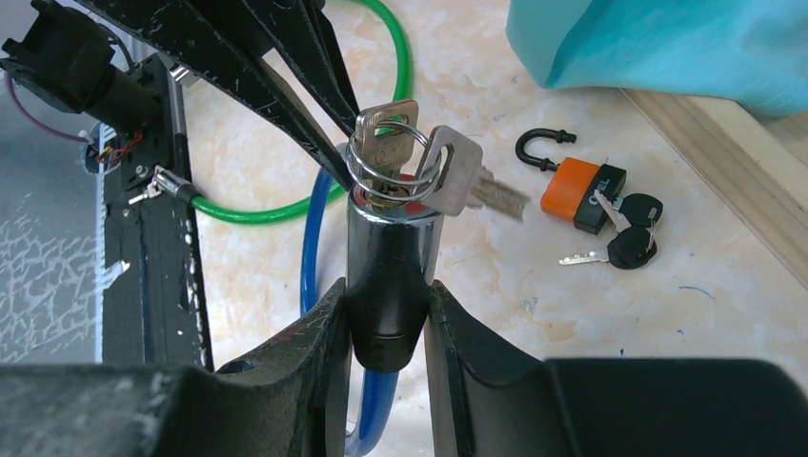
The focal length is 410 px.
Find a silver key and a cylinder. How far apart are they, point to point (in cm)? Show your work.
Silver key: pixel (621, 223), depth ≈ 26.0 cm
Cylinder: pixel (393, 233), depth ≈ 9.9 cm
Difference across the image ≈ 14.0 cm
Depth difference = 26.0 - 9.9 = 16.1 cm
Total distance = sqrt(difference across the image^2 + depth difference^2) = sqrt(14.0^2 + 16.1^2) = 21.3 cm
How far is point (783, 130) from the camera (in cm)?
25.8
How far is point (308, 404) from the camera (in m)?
0.064
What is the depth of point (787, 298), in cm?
23.4
